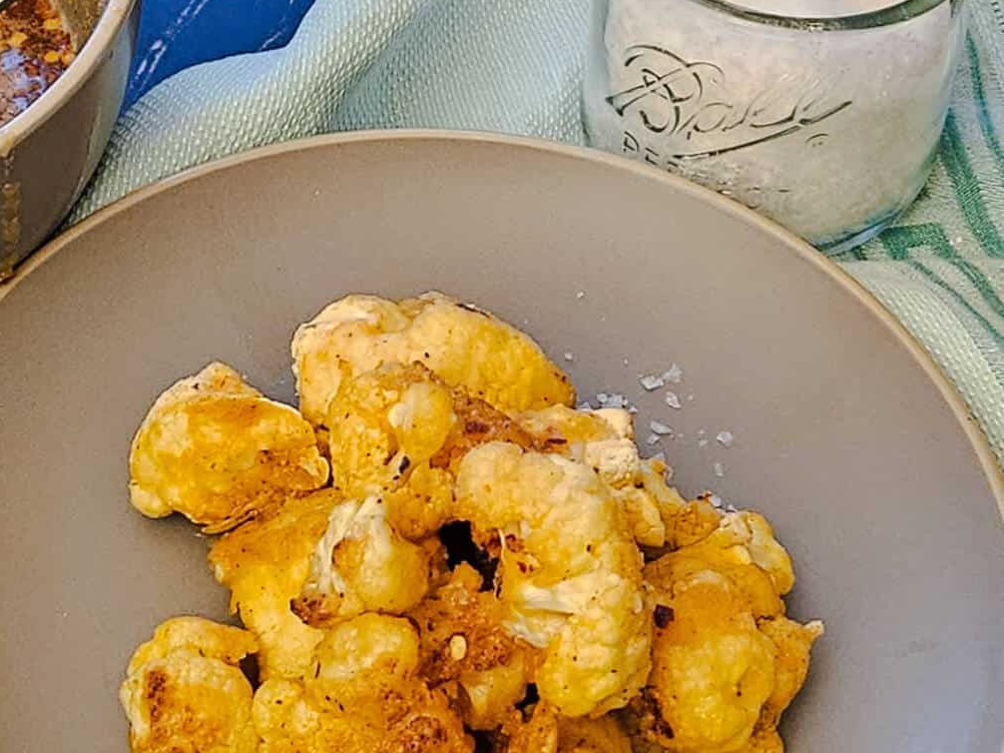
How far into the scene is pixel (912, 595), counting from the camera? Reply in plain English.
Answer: The camera sees pixel (912, 595) at a depth of 58.4 cm.
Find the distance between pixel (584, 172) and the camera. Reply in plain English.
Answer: Pixel (584, 172) lies at roughly 64.9 cm from the camera.
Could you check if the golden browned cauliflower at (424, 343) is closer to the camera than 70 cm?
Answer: Yes.
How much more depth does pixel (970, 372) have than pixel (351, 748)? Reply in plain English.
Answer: From the viewpoint, pixel (970, 372) is farther than pixel (351, 748) by approximately 11.6 cm.
